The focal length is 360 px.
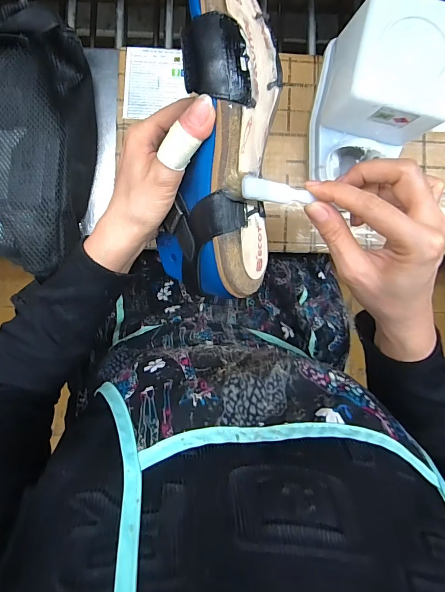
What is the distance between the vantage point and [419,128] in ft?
1.09

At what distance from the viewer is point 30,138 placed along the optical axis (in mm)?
298

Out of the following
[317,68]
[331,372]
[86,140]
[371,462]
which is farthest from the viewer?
[317,68]

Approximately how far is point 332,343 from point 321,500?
1.247 ft

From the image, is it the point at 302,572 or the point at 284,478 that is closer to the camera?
the point at 302,572

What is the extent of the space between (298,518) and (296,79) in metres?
0.41

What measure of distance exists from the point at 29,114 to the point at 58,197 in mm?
85

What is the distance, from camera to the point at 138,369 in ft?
0.86

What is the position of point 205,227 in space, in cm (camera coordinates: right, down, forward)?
(-1.2, -4.9, 23.2)

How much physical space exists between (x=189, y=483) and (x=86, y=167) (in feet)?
1.01

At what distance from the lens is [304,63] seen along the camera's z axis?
387 mm

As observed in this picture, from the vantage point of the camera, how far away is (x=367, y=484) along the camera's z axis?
0.21 m

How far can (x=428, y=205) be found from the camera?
22.8 centimetres

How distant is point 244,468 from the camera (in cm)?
19.8

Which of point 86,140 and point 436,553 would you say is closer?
point 436,553

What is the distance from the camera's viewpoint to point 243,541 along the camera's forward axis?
17.1 centimetres

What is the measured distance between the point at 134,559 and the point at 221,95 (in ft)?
0.73

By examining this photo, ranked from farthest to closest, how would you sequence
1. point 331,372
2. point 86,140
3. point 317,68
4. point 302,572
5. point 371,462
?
point 317,68
point 86,140
point 331,372
point 371,462
point 302,572

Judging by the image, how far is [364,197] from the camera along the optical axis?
22.0cm

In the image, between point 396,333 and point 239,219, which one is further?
point 396,333

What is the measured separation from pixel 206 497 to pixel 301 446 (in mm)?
61

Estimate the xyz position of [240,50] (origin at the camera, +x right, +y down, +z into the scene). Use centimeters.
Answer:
(1.0, -14.3, 18.3)

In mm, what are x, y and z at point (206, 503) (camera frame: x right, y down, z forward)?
(-9, 91, 185)
